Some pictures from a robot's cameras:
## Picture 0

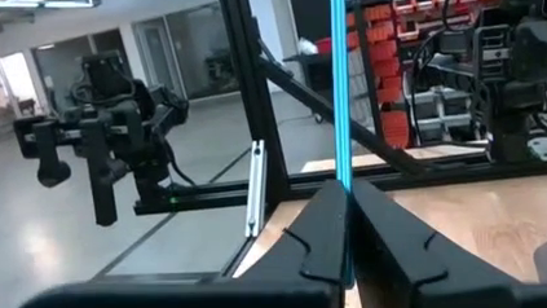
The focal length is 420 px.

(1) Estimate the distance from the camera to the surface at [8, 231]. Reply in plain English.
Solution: Seen from the camera, the surface at [8, 231] lies at a depth of 375 cm.
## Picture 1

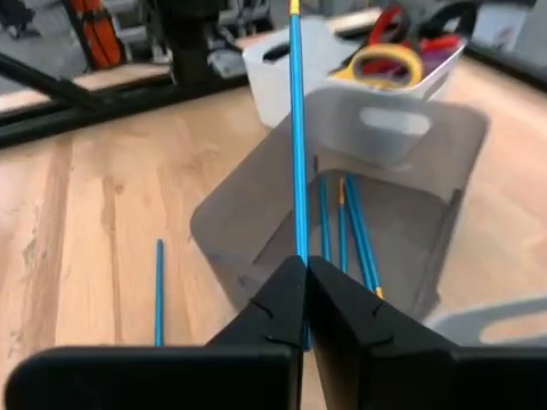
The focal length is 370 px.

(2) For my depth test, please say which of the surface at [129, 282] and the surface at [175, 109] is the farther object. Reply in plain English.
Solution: Looking at the surface at [129, 282] and the surface at [175, 109], the one further back is the surface at [175, 109].
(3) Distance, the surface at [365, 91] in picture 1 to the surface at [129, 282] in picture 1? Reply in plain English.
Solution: The straight-line distance between the surface at [365, 91] in picture 1 and the surface at [129, 282] in picture 1 is 25 cm.
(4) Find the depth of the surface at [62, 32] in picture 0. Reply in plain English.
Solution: The estimated depth of the surface at [62, 32] in picture 0 from the camera is 526 cm.
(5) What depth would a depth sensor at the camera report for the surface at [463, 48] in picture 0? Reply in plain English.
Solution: Seen from the camera, the surface at [463, 48] in picture 0 lies at a depth of 63 cm.
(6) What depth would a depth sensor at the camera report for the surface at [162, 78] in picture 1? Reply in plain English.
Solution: The surface at [162, 78] in picture 1 sits 52 cm from the camera.
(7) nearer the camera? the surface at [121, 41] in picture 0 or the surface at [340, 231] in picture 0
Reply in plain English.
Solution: Of the surface at [121, 41] in picture 0 and the surface at [340, 231] in picture 0, nearest the camera position is the surface at [340, 231] in picture 0.
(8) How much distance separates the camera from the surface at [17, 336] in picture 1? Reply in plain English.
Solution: The depth of the surface at [17, 336] in picture 1 is 26 cm.
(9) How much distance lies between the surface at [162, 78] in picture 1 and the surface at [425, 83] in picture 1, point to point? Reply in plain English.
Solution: Measured point to point, the surface at [162, 78] in picture 1 and the surface at [425, 83] in picture 1 are 36 cm apart.
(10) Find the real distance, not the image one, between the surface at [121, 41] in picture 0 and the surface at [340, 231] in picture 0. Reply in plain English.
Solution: The estimated distance from the surface at [340, 231] in picture 0 to the surface at [121, 41] in picture 0 is 576 cm.
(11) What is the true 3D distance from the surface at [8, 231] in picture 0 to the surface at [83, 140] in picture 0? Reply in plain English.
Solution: The surface at [8, 231] in picture 0 and the surface at [83, 140] in picture 0 are 379 cm apart.
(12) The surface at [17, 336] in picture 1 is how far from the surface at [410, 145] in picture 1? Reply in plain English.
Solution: Taking depth into account, the surface at [410, 145] in picture 1 and the surface at [17, 336] in picture 1 are 34 cm apart.
